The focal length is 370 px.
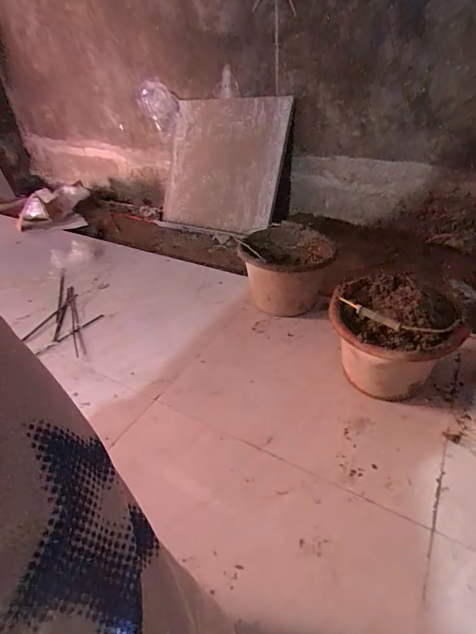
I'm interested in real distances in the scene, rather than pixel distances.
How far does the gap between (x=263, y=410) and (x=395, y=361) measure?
0.970 ft

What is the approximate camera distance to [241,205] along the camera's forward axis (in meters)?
1.595

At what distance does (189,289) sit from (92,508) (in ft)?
3.780

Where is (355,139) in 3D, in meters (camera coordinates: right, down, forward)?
(0.435, -0.658, 1.361)

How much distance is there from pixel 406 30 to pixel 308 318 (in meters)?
0.817

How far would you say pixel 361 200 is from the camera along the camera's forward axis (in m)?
1.521

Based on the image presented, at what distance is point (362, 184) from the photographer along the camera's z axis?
1470 mm

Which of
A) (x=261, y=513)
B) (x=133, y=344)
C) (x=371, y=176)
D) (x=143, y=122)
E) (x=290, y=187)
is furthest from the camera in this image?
(x=143, y=122)

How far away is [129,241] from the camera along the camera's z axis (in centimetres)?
173.7

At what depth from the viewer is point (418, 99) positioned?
3.801 feet

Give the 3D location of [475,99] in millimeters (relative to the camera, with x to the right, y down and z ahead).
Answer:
(691, -634, 1073)

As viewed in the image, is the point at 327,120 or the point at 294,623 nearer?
the point at 294,623

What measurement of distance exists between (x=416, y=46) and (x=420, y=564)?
1243mm

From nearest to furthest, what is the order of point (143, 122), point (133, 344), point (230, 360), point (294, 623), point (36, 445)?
point (36, 445)
point (294, 623)
point (230, 360)
point (133, 344)
point (143, 122)

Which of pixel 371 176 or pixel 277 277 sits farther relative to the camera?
pixel 371 176

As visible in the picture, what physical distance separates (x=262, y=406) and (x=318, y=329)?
30.6cm

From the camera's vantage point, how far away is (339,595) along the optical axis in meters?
0.536

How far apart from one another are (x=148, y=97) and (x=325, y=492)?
1943 millimetres

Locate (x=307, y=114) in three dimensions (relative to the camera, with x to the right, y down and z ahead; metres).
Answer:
(0.246, -0.719, 1.310)

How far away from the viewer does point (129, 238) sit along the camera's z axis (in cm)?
176.5

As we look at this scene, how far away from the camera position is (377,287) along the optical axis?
79.5 centimetres

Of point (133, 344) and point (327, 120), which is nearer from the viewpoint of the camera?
point (133, 344)

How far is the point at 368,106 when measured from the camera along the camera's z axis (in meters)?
1.242
